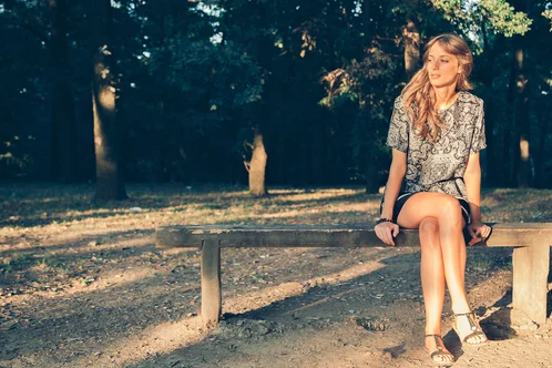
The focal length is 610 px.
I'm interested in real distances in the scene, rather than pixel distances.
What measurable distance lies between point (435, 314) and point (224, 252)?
4.55m

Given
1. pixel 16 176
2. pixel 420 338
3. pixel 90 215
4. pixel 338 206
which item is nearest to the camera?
pixel 420 338

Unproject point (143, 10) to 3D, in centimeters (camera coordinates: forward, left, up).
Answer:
(1958, 420, 551)

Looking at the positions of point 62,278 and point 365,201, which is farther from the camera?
point 365,201

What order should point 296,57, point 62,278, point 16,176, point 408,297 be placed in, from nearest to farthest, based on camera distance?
1. point 408,297
2. point 62,278
3. point 296,57
4. point 16,176

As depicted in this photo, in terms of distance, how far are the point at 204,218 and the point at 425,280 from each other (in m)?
7.83

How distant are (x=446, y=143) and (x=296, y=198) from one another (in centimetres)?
1273

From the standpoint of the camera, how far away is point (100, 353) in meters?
3.99

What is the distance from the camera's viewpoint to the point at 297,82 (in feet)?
75.7

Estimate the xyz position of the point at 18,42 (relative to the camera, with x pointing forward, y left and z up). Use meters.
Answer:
(26.37, 10.95, 6.01)

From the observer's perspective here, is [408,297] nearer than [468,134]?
No

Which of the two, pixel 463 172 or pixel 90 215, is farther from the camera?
pixel 90 215

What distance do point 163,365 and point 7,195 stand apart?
610 inches

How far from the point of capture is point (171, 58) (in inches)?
648

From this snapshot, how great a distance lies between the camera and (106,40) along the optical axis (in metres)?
15.1

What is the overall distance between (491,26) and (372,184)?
24.4 feet

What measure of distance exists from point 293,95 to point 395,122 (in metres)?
21.5

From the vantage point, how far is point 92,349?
13.4ft

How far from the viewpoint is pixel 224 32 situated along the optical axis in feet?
58.2

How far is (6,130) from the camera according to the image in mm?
26053

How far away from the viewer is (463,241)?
3795mm

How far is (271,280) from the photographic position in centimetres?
602

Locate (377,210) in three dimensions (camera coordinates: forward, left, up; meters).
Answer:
(13.45, -2.23, -0.57)
